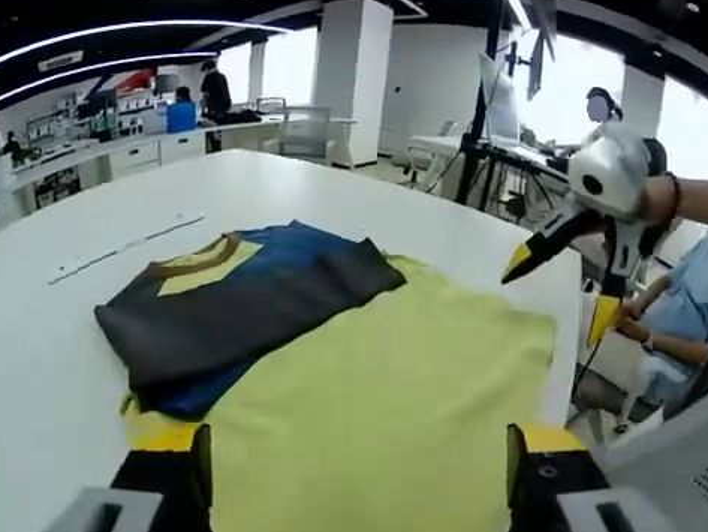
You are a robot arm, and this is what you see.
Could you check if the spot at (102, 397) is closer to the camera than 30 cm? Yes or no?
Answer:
yes
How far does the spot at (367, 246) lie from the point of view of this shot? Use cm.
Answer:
40.7 cm
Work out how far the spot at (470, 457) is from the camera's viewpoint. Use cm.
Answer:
17.7 cm
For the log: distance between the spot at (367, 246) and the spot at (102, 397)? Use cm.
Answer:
34.4 cm
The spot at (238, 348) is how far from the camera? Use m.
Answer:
0.244 m
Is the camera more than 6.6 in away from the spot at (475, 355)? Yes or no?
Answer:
yes
